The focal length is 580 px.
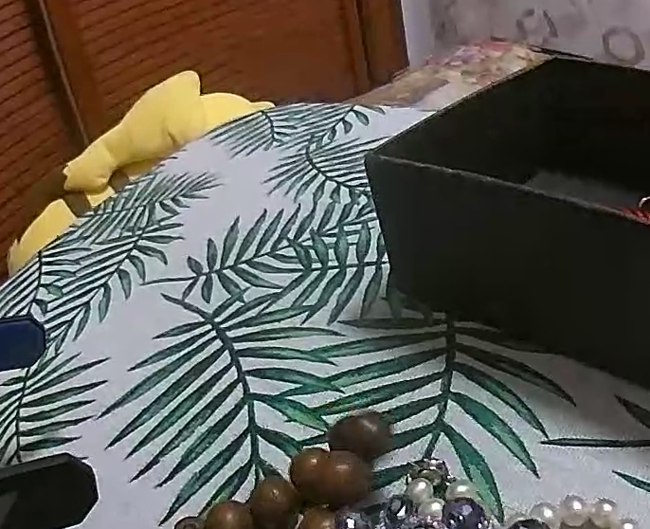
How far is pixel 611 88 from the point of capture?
22.9 centimetres

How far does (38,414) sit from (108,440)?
2.07 inches

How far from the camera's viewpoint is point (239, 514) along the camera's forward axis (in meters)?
0.140

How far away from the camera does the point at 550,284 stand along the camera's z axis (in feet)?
0.515

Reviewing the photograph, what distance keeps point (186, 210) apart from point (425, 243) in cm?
19.5

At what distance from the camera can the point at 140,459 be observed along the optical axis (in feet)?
0.610

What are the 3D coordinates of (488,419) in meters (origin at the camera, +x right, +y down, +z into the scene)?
(0.047, 0.044, 0.158)

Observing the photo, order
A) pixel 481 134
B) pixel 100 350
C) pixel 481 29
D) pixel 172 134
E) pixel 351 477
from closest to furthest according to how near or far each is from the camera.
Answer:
pixel 351 477, pixel 481 134, pixel 100 350, pixel 172 134, pixel 481 29

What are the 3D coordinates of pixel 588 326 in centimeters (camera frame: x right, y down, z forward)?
(7.4, 1.6, 15.4)

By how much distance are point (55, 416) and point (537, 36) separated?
7.189 feet

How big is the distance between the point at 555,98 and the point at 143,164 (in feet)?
1.875

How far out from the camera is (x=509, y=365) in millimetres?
173

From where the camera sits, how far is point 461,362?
17.9 cm

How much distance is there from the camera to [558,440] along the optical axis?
145 millimetres

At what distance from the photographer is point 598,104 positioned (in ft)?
0.777

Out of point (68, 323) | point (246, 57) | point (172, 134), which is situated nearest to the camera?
point (68, 323)

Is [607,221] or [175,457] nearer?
[607,221]

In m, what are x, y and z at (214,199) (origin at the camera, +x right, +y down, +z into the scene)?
(-0.066, -0.040, 0.343)

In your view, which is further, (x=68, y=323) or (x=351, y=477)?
(x=68, y=323)

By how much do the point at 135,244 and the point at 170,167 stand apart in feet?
0.331

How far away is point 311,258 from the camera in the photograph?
0.837 ft

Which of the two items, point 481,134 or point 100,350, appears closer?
point 481,134

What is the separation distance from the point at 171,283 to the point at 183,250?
0.095ft
